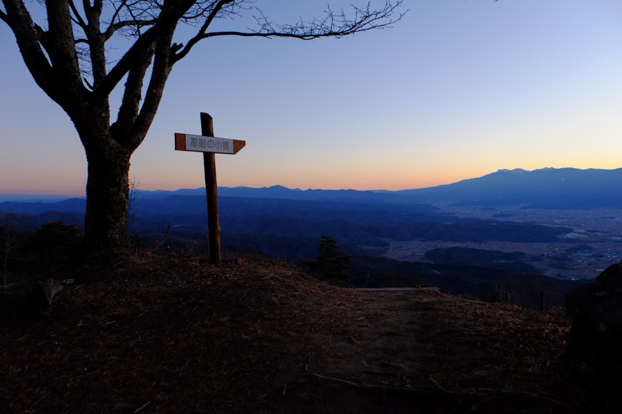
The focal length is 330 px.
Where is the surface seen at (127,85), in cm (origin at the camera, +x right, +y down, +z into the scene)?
(-327, -217, 595)

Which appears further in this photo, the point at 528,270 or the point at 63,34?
the point at 528,270

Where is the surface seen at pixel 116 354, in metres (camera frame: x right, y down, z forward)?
(-1.96, 1.48, 3.36)

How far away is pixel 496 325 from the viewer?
3422 mm

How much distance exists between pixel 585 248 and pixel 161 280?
313ft

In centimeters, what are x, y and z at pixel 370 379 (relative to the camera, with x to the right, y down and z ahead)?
(50, 145, 280)

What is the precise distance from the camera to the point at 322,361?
10.2ft

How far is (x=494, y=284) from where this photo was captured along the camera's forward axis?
6176 millimetres

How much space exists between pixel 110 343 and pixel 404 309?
11.6ft

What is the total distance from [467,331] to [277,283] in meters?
2.86

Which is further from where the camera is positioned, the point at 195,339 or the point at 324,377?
the point at 195,339

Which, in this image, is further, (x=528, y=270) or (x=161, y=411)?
(x=528, y=270)

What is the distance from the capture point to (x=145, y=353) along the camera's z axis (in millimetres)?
3359

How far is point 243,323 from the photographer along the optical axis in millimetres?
3934

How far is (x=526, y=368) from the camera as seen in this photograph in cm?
254

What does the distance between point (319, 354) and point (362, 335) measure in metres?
0.64

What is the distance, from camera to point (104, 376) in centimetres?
301

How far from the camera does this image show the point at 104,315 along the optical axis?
4.05 m

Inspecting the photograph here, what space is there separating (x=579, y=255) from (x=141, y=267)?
87.1 m

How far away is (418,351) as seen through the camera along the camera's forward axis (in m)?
3.19

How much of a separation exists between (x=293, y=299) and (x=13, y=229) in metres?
30.7

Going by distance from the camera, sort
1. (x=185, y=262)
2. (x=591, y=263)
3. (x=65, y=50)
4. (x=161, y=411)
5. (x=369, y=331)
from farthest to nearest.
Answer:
(x=591, y=263), (x=185, y=262), (x=65, y=50), (x=369, y=331), (x=161, y=411)

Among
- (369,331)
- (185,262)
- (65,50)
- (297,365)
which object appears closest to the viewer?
(297,365)
